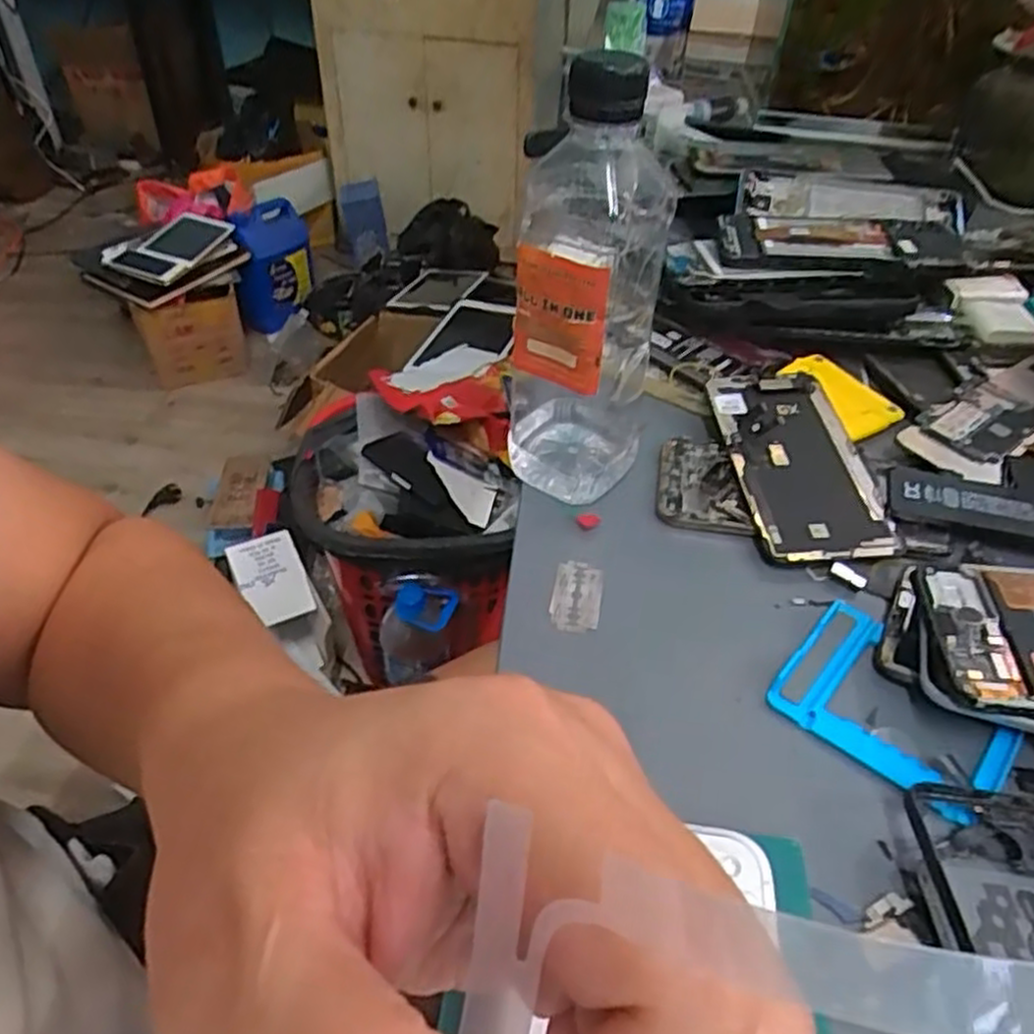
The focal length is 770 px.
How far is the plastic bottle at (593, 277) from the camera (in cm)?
35.4
